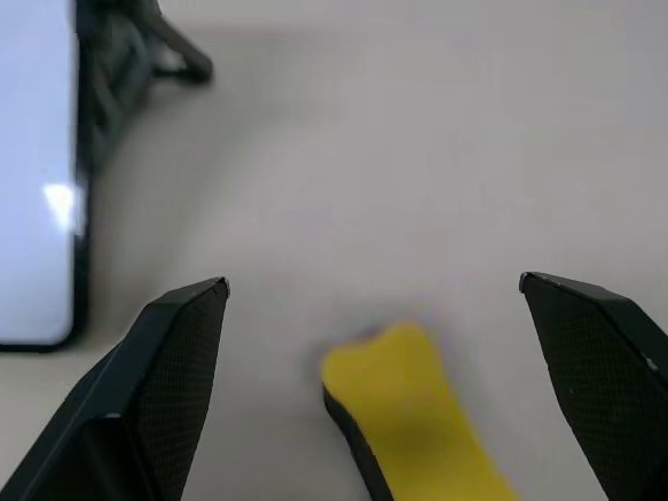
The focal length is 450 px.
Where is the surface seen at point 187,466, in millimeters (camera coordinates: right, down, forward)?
(-25, 37, 76)

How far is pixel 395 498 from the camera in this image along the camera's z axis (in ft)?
0.433

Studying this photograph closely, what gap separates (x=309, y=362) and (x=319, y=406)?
15 mm

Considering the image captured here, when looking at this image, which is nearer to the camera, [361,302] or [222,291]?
[222,291]

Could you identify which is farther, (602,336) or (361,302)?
(361,302)

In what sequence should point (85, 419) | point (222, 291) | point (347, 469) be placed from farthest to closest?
1. point (347, 469)
2. point (222, 291)
3. point (85, 419)

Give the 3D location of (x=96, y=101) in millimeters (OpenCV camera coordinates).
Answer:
(-90, -56, 169)

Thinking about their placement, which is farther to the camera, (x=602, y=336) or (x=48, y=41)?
(x=48, y=41)

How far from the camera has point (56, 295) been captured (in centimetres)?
15.5

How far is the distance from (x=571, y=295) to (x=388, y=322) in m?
0.091

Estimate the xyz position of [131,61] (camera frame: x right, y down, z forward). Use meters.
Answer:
(-0.086, -0.080, 0.189)

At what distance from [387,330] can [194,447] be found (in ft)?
0.323

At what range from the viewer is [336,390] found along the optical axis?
0.500ft

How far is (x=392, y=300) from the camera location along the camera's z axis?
0.575ft

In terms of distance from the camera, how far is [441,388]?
5.98 inches

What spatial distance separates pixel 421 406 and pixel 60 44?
17.5cm

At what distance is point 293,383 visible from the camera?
0.156m

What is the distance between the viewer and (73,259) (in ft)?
0.509

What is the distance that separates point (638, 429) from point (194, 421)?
0.071m

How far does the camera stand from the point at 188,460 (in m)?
0.077

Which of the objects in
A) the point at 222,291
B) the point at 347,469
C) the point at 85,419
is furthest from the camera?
the point at 347,469

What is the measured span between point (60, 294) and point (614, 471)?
16.4 centimetres

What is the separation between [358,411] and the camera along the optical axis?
0.149 meters
